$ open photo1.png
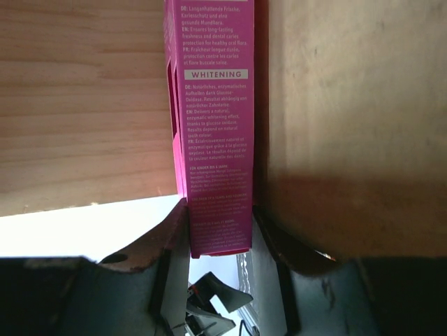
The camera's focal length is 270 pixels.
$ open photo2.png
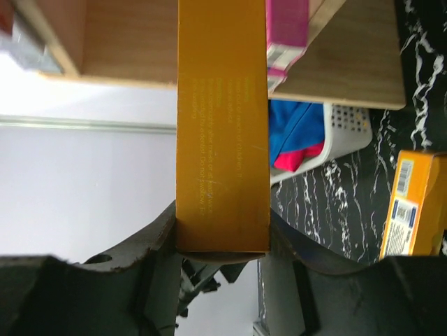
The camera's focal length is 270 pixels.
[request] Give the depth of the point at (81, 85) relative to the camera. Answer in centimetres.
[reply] 73.0
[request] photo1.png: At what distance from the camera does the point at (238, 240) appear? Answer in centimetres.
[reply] 13.7
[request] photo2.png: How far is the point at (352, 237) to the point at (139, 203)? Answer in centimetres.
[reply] 75.7
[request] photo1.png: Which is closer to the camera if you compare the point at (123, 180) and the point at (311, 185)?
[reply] point at (311, 185)
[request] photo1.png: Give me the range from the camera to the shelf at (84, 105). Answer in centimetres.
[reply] 22.8
